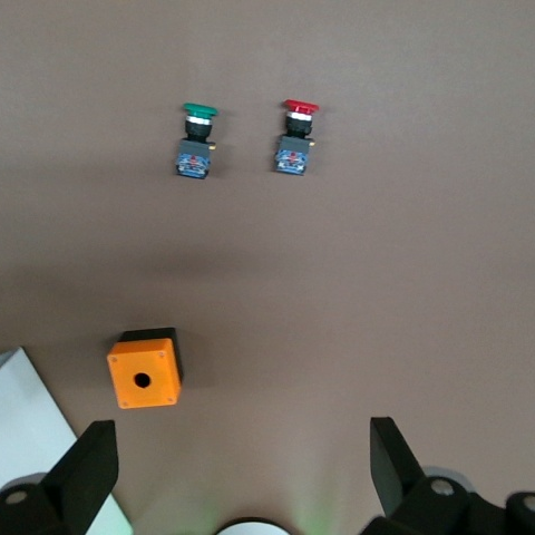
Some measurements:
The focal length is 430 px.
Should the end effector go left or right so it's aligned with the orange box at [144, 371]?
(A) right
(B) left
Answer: (B) left
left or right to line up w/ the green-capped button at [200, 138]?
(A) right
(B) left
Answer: (B) left
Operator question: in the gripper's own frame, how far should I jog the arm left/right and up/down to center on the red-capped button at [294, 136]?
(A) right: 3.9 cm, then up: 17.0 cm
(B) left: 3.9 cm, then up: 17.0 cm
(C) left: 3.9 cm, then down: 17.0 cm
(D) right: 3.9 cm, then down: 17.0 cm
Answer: (A) right: 3.9 cm, then up: 17.0 cm
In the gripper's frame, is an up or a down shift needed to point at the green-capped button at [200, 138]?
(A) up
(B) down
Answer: (A) up
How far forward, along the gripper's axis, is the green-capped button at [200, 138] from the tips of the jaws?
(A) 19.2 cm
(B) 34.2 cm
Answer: (B) 34.2 cm
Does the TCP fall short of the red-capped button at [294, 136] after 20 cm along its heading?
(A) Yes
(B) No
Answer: (A) Yes
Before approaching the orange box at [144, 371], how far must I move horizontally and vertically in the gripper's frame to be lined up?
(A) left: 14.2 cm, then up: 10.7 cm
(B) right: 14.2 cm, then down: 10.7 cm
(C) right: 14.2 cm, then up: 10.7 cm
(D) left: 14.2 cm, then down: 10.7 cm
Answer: (D) left: 14.2 cm, then down: 10.7 cm
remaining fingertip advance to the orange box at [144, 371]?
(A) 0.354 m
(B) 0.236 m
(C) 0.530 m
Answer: (A) 0.354 m
